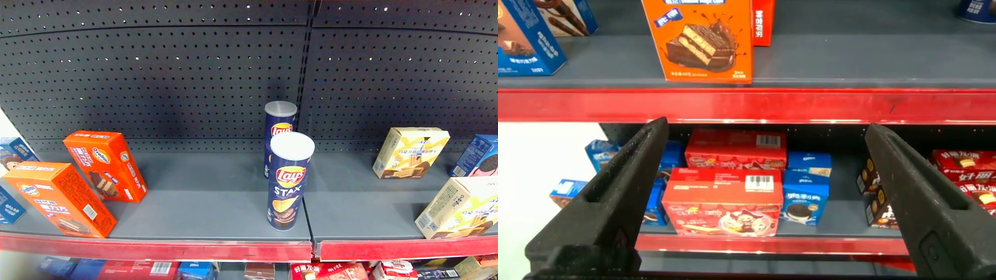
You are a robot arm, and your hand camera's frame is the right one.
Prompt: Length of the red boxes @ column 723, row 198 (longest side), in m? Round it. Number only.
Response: 0.24

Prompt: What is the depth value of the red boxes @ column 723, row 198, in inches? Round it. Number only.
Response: 20

